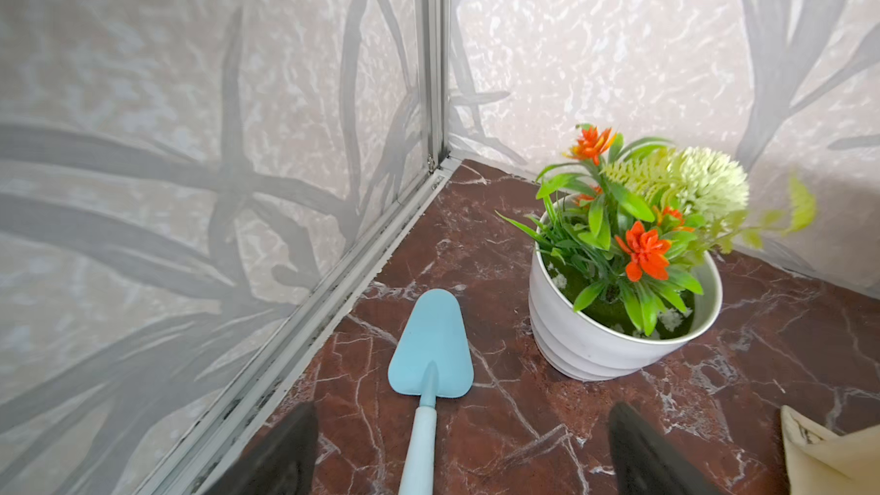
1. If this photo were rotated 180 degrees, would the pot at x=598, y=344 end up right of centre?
no
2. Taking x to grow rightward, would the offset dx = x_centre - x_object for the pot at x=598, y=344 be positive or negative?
negative
